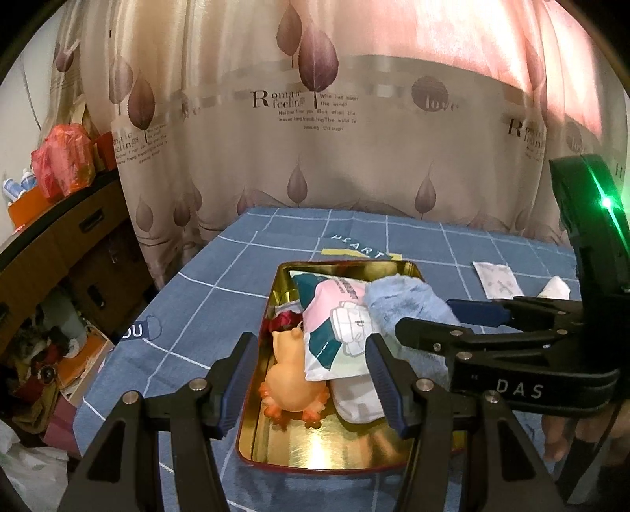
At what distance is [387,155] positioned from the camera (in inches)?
17.04

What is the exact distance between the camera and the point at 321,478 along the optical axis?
139mm

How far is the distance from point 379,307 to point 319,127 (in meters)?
0.398

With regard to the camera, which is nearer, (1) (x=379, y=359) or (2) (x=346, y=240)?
(1) (x=379, y=359)

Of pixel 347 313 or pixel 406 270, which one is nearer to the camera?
pixel 347 313

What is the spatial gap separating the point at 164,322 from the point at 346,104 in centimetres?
48.3

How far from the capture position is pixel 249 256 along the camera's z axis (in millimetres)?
406

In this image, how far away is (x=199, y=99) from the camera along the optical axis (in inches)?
15.11

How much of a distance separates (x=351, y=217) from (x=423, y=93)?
0.310m

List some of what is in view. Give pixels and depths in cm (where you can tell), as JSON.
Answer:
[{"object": "small white roll", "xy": [555, 287]}, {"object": "gold tin tray", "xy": [315, 445], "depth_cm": 16.6}, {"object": "orange rubber toy", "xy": [289, 382], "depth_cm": 17.5}]

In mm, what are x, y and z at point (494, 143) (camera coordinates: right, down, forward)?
(386, -269, 343)

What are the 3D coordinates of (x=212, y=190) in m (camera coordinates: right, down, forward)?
(-0.241, -0.199, 0.533)

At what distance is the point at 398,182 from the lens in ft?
1.517

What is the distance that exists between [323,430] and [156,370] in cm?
19.6

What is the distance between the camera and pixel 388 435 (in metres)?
0.168

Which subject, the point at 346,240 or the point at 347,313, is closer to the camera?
the point at 347,313

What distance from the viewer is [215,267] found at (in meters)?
0.377

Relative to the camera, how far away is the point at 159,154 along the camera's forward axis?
0.478 metres
